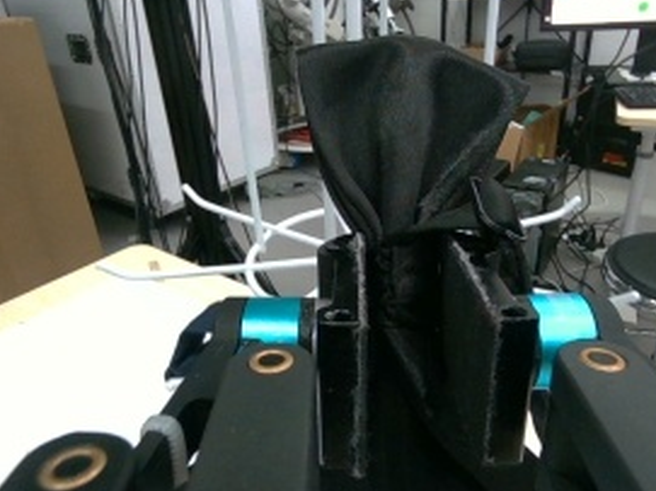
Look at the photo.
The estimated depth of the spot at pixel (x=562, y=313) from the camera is 3.3 in.
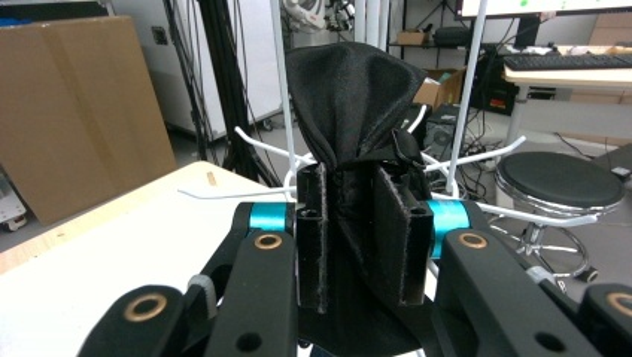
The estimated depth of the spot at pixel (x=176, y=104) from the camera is 90.4 in.
